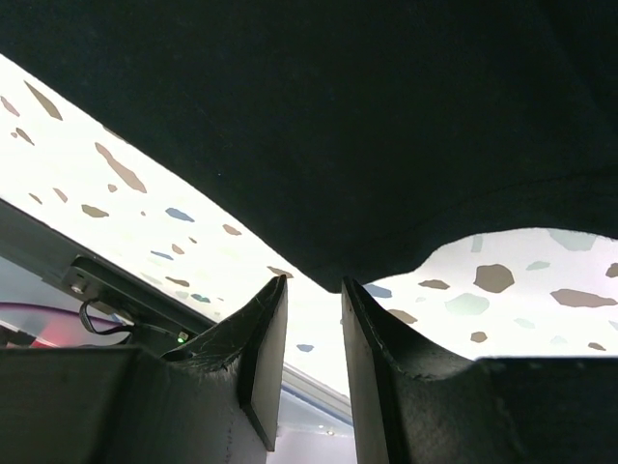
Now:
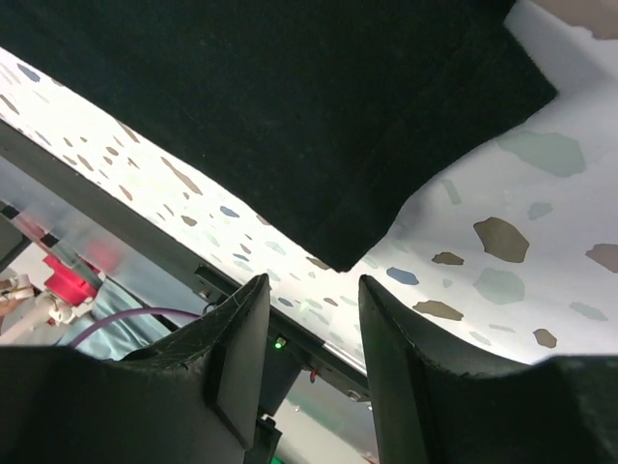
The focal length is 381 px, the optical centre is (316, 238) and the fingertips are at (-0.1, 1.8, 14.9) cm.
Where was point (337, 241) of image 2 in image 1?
[353, 271]
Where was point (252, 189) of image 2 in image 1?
[271, 216]
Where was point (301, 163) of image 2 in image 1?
[347, 205]
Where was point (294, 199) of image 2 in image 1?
[321, 231]
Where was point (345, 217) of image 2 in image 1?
[374, 254]
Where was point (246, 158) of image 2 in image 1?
[278, 186]
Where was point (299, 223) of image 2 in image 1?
[317, 253]
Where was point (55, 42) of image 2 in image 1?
out of view
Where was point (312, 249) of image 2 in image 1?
[317, 273]
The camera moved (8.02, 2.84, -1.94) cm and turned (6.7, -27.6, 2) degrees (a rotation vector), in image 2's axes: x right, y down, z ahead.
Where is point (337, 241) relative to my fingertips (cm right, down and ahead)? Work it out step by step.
In image 1: (353, 271)
Lens distortion: small
With the camera's turn undone = (353, 271) rotated by (-6.7, 27.6, -2) degrees = (570, 323)
Shift in x = 570 - 337 = 233 px
Pixels from centre = 570 - 316 = 254 px
Depth = (focal length * move right - pixels from centre * move ahead) / shift = (381 * 8.02 - 254 * (-1.94)) / 233 = (3055.62 - (-492.76)) / 233 = 3548.38 / 233 = 15.2 cm
Right of the camera = (x - centre x) * depth / focal length = (337 - 316) * 15.2 / 381 = 0.8 cm
Down from the camera = (y - centre y) * depth / focal length = (241 - 238) * 15.2 / 381 = 0.1 cm
Offset = (right, down, depth) - fingertips = (0.8, 0.1, 15.2) - (-0.1, 1.8, 14.9) = (0.9, -1.7, 0.3) cm
If I closed now, would that point be between the fingertips? maybe
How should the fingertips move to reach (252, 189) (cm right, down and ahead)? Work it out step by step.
In image 1: (271, 216)
Lens distortion: small
With the camera's turn undone = (271, 216) rotated by (-6.7, 27.6, -2) degrees = (461, 260)
Shift in x = 461 - 252 = 209 px
Pixels from centre = 461 - 316 = 145 px
Depth = (focal length * move right - pixels from centre * move ahead) / shift = (381 * 8.02 - 145 * (-1.94)) / 209 = (3055.62 - (-281.3)) / 209 = 3336.92 / 209 = 16.0 cm
Right of the camera = (x - centre x) * depth / focal length = (252 - 316) * 16.0 / 381 = -2.7 cm
Down from the camera = (y - centre y) * depth / focal length = (189 - 238) * 16.0 / 381 = -2.1 cm
Offset = (right, down, depth) - fingertips = (-2.7, -2.1, 16.0) - (-0.1, 1.8, 14.9) = (-2.6, -3.9, 1.1) cm
If I closed now, would that point be between the fingertips? no
